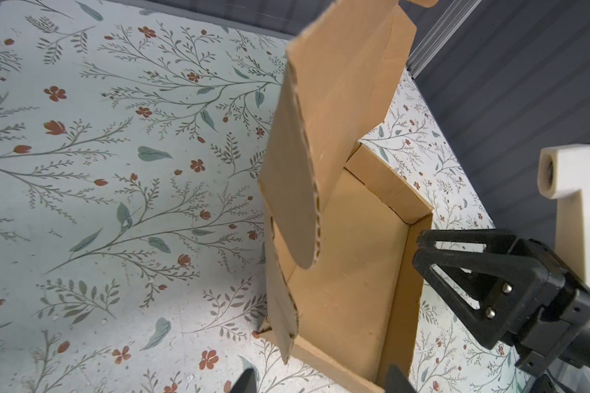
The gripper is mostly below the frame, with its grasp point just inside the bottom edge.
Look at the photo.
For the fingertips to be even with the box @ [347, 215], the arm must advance 303 millimetres.
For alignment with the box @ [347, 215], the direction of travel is right.
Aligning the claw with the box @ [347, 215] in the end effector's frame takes 45 millimetres right and 68 millimetres down.
